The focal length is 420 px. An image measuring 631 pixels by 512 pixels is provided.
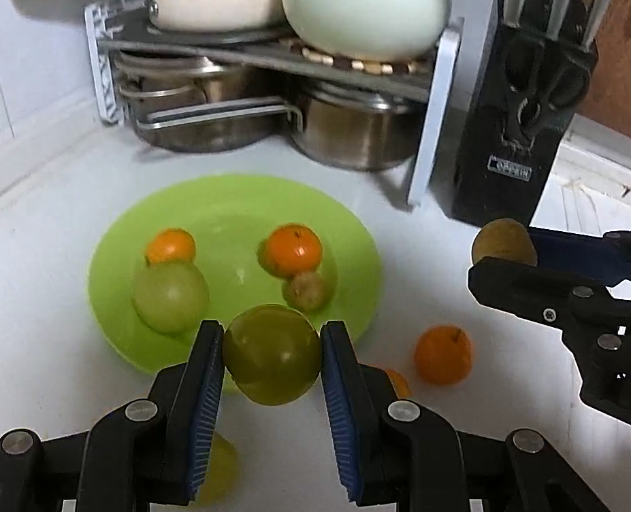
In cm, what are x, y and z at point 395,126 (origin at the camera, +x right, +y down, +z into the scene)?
(8.3, -13.1, 41.0)

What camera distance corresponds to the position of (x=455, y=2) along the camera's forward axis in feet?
1.403

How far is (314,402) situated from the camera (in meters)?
0.255

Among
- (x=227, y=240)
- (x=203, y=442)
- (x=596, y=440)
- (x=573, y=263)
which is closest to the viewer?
(x=203, y=442)

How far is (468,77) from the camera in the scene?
0.486 m

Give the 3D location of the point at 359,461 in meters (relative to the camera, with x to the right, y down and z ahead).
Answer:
(0.009, 0.037, 0.070)

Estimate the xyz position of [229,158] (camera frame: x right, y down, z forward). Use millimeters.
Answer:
(-95, -108, 449)

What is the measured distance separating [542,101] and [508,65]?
0.133 feet

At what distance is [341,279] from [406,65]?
0.196 meters

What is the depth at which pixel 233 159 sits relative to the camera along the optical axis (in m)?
0.450

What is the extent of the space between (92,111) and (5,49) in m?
0.154

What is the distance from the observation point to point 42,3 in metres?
0.330

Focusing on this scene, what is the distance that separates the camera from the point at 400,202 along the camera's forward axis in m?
0.417

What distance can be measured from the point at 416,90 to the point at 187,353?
0.864 ft

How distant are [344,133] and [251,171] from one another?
10.6 centimetres

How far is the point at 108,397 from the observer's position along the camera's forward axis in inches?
9.32

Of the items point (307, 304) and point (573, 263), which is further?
point (307, 304)

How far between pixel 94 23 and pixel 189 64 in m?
0.152

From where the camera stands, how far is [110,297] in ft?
0.899

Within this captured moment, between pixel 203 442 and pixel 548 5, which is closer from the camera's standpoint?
pixel 203 442

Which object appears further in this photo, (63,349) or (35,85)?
(35,85)

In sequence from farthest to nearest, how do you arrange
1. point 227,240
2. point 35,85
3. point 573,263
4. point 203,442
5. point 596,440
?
point 35,85 > point 227,240 > point 596,440 > point 573,263 > point 203,442

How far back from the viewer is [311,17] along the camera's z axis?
30.9cm
